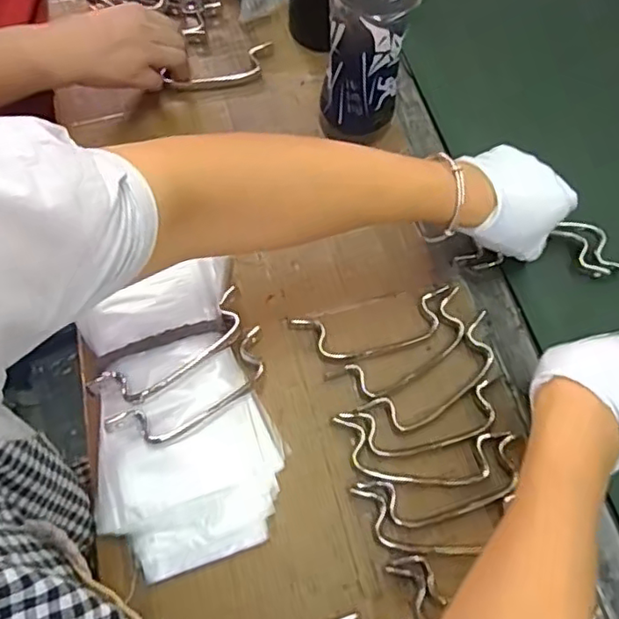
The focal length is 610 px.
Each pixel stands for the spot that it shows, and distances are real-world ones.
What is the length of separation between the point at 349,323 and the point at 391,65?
0.702 feet

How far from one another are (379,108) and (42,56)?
28.5cm

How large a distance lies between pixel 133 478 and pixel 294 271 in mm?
197

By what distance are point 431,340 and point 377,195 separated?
151 mm

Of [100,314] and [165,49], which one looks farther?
[165,49]

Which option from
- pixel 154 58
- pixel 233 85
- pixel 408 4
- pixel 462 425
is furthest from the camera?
pixel 233 85

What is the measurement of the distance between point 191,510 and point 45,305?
0.204 meters

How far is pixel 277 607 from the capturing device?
1.399 ft

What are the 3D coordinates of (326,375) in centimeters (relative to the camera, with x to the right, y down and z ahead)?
(1.3, 4.7, 47.8)

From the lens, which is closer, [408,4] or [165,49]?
[408,4]

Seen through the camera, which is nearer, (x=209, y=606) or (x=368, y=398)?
(x=209, y=606)

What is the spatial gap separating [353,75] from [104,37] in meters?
0.212

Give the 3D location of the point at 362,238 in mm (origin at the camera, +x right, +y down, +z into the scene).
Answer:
(46, -65, 524)

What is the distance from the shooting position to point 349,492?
450mm

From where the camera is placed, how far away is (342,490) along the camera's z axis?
45.1 cm

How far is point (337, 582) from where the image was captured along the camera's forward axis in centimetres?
43.1

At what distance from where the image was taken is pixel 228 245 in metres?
0.374

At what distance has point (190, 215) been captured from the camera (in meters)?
0.346

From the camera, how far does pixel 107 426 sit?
43.8 cm

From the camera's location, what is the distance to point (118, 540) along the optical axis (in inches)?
17.00

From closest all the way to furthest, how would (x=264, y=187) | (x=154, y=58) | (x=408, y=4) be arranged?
(x=264, y=187) < (x=408, y=4) < (x=154, y=58)

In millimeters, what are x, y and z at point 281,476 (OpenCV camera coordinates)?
(-20, 115, 455)

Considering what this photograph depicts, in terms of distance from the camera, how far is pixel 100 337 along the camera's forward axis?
1.521 feet
